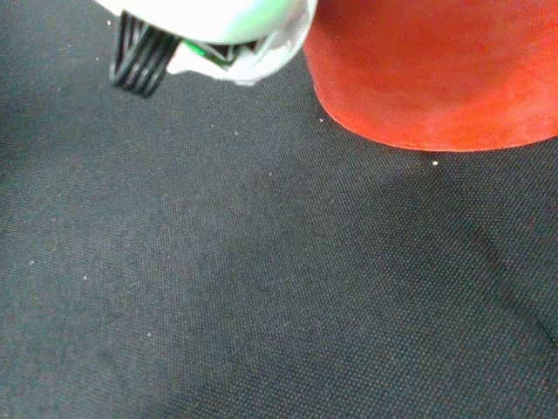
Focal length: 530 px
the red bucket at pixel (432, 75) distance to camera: 0.116 m
